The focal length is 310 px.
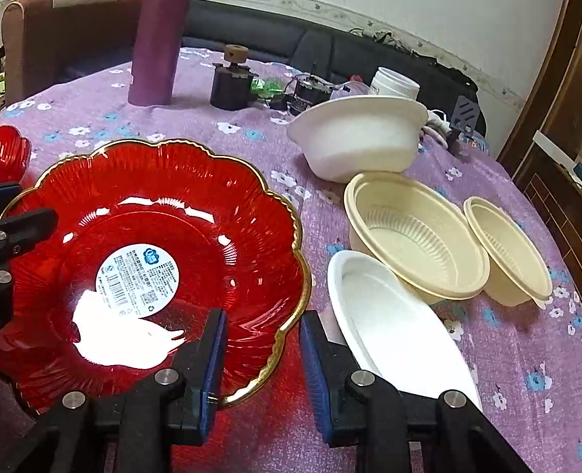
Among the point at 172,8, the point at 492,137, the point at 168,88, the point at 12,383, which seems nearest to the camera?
the point at 12,383

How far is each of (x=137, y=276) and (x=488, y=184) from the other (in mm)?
607

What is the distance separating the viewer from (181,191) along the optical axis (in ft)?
0.57

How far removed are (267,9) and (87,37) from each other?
0.98 meters

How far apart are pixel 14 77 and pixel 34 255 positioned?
1.42m

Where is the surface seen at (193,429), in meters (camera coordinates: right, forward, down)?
(-0.022, 0.059, 0.045)

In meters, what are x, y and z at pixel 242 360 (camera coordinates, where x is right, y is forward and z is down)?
(-0.018, 0.114, 0.049)

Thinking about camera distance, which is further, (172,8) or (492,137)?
(492,137)

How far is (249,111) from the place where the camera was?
42.0cm

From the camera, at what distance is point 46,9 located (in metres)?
0.71

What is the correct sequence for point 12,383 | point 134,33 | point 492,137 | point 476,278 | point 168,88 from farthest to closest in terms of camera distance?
point 492,137 > point 134,33 > point 168,88 > point 476,278 > point 12,383

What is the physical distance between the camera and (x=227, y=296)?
0.15 meters

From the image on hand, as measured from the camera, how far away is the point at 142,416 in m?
0.06

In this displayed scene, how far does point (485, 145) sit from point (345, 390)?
1400 mm

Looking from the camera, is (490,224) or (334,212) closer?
(334,212)

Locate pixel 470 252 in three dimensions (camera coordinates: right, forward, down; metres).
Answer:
(0.170, 0.258, 0.015)

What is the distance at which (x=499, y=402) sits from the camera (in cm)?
18.7

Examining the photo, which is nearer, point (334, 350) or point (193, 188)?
point (334, 350)

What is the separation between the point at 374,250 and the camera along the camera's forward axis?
20.7 cm

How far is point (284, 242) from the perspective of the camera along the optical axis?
14.6cm

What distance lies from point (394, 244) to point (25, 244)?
0.29m

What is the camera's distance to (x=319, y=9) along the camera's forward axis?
1.37 meters

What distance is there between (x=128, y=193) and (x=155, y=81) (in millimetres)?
263
